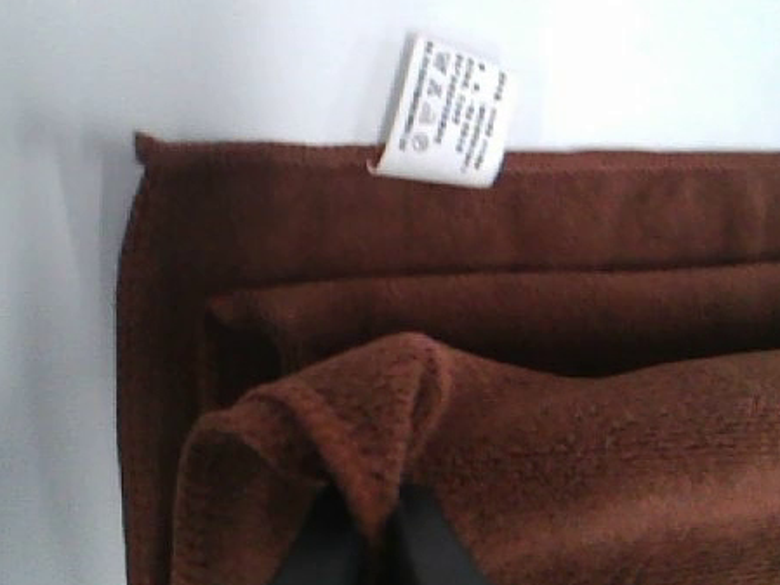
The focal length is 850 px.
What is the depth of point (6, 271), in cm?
17.0
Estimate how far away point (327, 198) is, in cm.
19.5
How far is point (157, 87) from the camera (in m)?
0.180
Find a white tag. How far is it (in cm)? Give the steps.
Pixel: (445, 113)
Edge pixels: (431, 180), (470, 52)
Apparent size = √((470 − 431)² + (180 − 52)²) = 134 px
True size ≈ 3.3 cm
Depth = focal length × true size / apparent size = 850 × 3.3 / 134 = 20.9 cm
